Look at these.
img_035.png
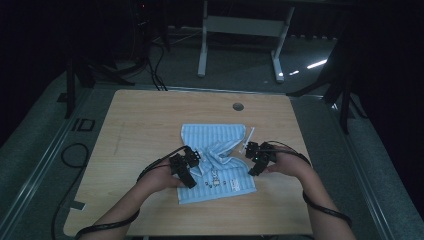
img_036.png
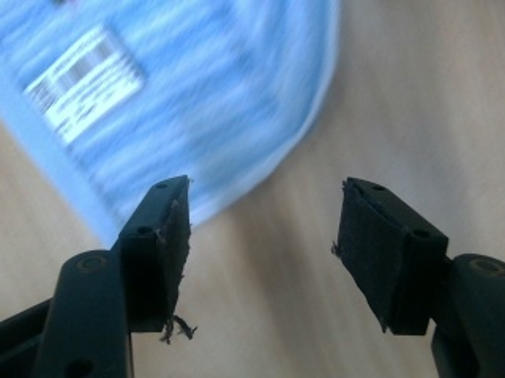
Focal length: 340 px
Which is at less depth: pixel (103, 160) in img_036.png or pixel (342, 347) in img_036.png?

pixel (103, 160) in img_036.png

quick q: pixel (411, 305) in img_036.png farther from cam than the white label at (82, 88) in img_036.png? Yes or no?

no

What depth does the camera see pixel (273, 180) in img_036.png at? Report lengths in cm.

14.4

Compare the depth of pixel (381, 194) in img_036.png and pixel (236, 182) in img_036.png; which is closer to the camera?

pixel (381, 194) in img_036.png

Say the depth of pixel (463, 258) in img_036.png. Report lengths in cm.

7.2

